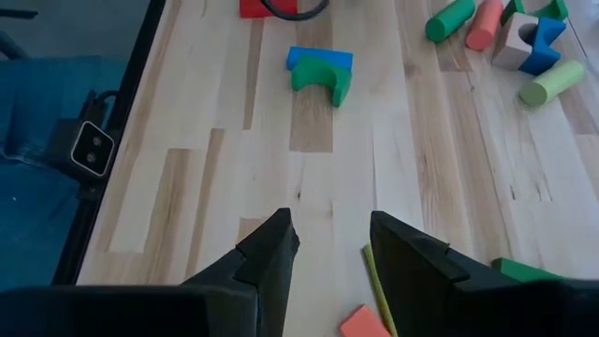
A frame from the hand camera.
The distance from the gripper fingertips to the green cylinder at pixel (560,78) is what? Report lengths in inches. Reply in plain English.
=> 14.4 inches away.
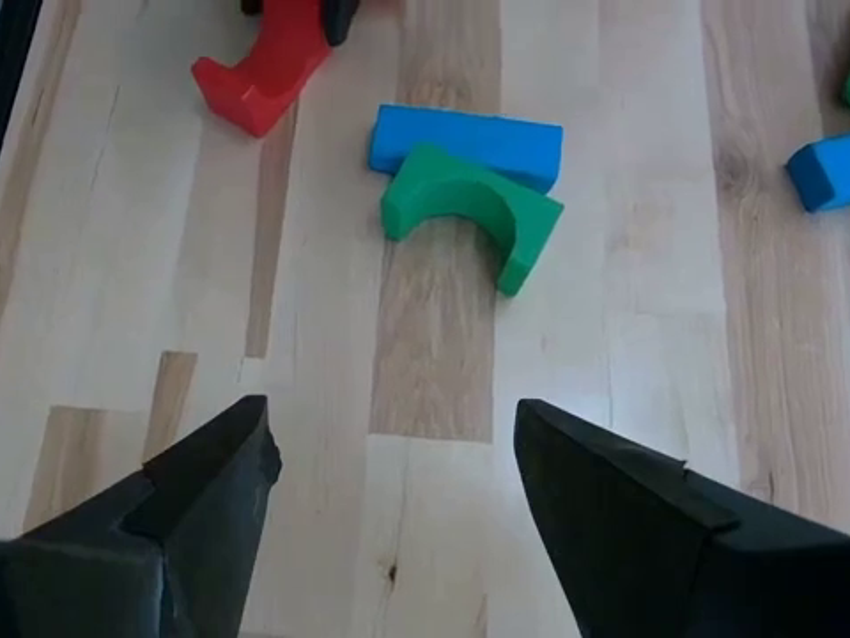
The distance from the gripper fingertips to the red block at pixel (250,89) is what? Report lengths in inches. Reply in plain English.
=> 7.3 inches away.
